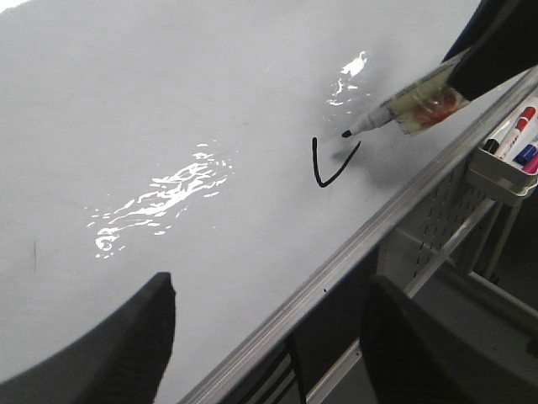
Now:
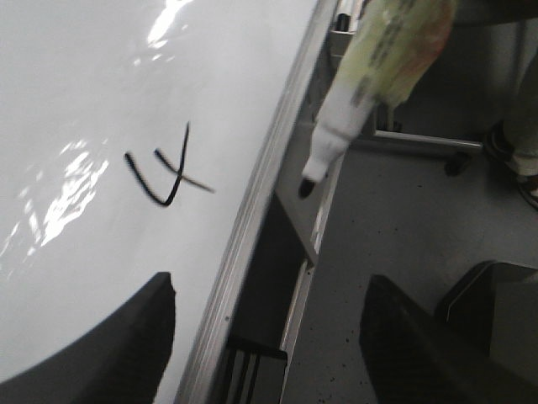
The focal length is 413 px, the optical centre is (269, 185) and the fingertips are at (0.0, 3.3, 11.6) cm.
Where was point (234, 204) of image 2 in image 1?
[365, 216]
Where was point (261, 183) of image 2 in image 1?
[391, 214]
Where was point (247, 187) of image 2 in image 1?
[379, 210]
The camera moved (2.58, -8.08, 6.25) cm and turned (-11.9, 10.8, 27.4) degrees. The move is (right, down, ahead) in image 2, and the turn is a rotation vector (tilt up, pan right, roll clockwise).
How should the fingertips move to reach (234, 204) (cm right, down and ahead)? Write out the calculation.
Match in image 1: (365, 216)
Lens distortion: small
With the camera's turn undone = (365, 216) rotated by (11.9, -10.8, -27.4) degrees = (272, 104)
Shift in y = 104 - 204 = -100 px
Pixels from centre = 104 - 185 = -81 px
Depth = (focal length × move down - pixels from centre × move ahead) / shift = (413 × (-8.08) - (-81) × 6.25) / (-100) = (-3337.04 - (-506.25)) / (-100) = -2830.79 / (-100) = 28.3 cm
Right of the camera = (x - centre x) × depth / focal length = (234 - 269) × 28.3 / 413 = -2.4 cm
Down from the camera = (y - centre y) × depth / focal length = (204 - 185) × 28.3 / 413 = 1.3 cm
From the fingertips = (right, down, depth) - fingertips = (-2.4, 1.3, 28.3) - (0.0, 3.3, 11.6) = (-2.4, -2.0, 16.7) cm
Between the fingers? no
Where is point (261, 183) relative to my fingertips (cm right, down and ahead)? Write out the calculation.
Match in image 1: (391, 214)
Lens distortion: small
With the camera's turn undone = (391, 214) rotated by (11.9, -10.8, -27.4) degrees = (294, 91)
Shift in y = 91 - 183 = -92 px
Pixels from centre = 91 - 185 = -94 px
Depth = (focal length × move down - pixels from centre × move ahead) / shift = (413 × (-8.08) - (-94) × 6.25) / (-92) = (-3337.04 - (-587.5)) / (-92) = -2749.54 / (-92) = 29.9 cm
Right of the camera = (x - centre x) × depth / focal length = (261 - 269) × 29.9 / 413 = -0.6 cm
Down from the camera = (y - centre y) × depth / focal length = (183 - 185) × 29.9 / 413 = -0.1 cm
From the fingertips = (right, down, depth) - fingertips = (-0.6, -0.1, 29.9) - (0.0, 3.3, 11.6) = (-0.6, -3.4, 18.3) cm
Between the fingers? no
